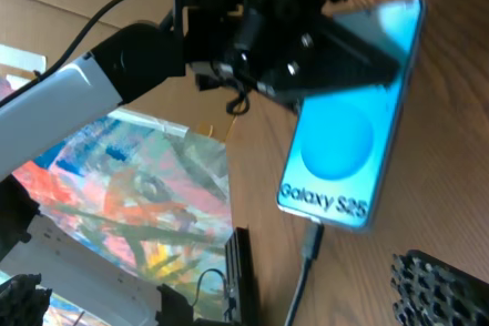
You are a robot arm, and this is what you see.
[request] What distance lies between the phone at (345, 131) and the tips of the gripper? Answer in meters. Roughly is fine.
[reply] Approximately 0.16 metres.
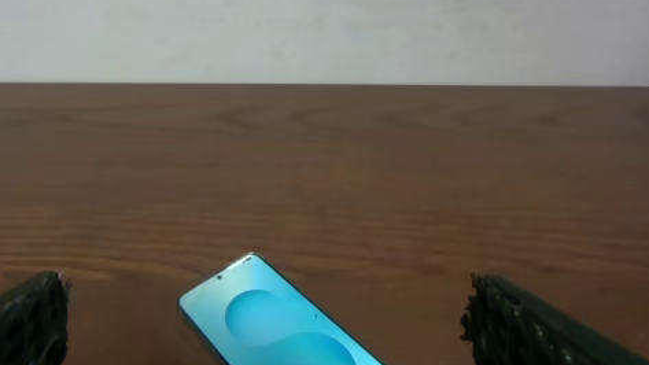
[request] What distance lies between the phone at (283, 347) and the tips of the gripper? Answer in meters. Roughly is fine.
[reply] Approximately 0.19 metres.
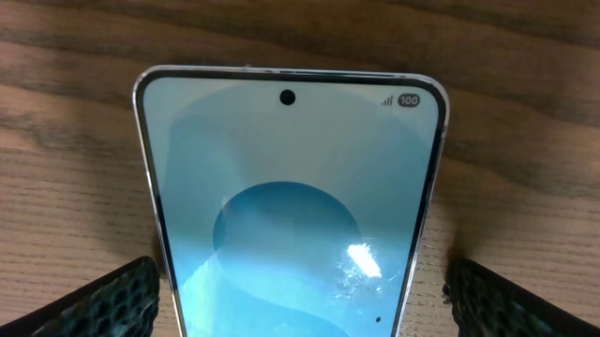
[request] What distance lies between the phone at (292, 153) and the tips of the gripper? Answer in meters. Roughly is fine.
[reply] Approximately 0.04 metres.
